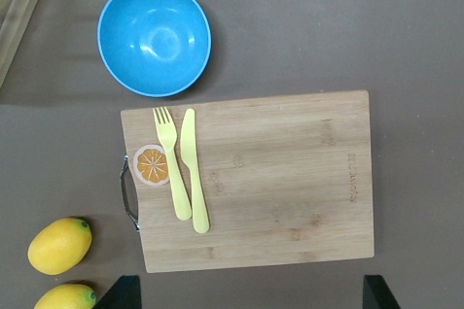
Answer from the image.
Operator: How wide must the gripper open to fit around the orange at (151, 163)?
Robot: 4.9 cm
